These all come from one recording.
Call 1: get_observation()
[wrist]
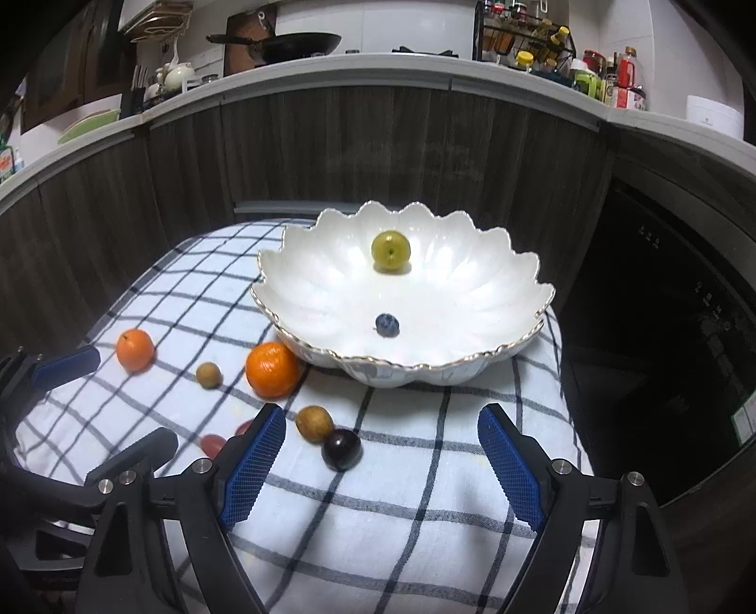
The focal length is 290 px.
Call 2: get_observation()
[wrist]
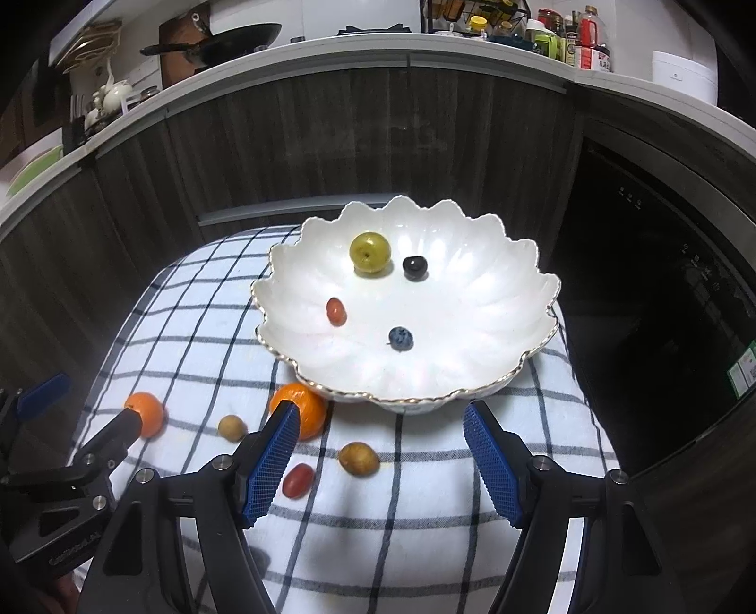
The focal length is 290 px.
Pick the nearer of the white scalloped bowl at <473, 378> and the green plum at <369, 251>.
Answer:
The white scalloped bowl
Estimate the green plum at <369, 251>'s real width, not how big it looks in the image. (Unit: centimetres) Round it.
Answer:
5 cm
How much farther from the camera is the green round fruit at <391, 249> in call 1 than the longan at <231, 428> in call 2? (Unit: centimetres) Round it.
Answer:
13 cm
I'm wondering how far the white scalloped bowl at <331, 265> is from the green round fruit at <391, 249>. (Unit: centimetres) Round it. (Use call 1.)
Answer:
8 cm
